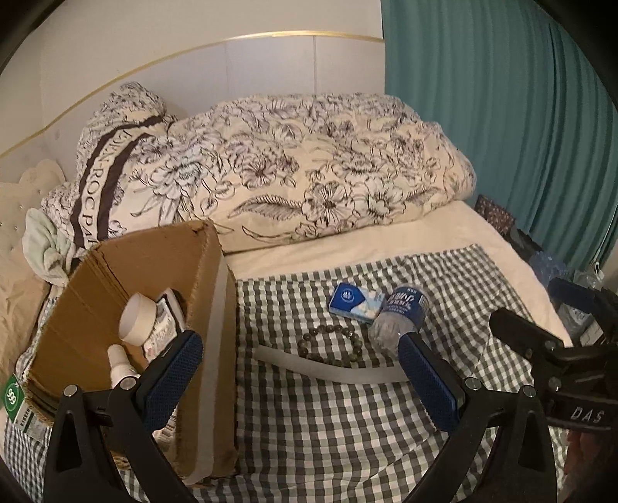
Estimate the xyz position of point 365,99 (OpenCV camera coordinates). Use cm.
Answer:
(20.4, -51.7, 59.0)

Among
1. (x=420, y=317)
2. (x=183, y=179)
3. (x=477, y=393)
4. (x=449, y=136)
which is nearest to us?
(x=477, y=393)

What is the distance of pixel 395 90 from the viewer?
88.9cm

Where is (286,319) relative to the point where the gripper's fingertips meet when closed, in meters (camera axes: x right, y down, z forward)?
(-0.020, 0.044, 0.211)

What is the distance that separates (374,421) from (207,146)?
1.769 ft

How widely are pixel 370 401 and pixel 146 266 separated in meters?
0.360

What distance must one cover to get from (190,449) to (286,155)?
48.0 centimetres

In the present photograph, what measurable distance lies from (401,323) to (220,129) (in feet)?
1.776

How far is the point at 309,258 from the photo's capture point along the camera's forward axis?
443 mm

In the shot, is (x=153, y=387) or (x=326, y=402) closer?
(x=153, y=387)

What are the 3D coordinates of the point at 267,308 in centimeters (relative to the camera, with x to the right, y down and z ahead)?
(-5.0, 6.7, 36.3)

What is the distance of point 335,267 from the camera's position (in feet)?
1.364

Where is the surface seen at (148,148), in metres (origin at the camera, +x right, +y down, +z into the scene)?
(-0.335, -0.258, 0.404)

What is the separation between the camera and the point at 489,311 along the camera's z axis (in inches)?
11.57

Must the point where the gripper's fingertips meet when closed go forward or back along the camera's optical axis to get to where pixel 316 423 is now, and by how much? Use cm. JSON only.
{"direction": "forward", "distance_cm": 9.9}

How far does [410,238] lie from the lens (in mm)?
466

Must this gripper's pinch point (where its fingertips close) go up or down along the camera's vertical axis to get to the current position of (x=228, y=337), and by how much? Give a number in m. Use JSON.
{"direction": "down", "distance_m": 0.045}

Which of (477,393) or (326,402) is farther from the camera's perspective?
(326,402)

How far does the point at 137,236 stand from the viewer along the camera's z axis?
0.272 m

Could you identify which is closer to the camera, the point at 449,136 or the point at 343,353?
the point at 343,353

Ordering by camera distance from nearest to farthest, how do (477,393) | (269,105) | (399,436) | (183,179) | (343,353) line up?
(477,393) < (399,436) < (343,353) < (183,179) < (269,105)

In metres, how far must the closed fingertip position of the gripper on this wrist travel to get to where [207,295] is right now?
0.119

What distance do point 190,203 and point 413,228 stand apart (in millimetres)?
468

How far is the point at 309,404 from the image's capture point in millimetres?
249

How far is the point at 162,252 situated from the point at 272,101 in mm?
511

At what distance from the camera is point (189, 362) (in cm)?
9.2

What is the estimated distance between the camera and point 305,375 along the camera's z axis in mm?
276
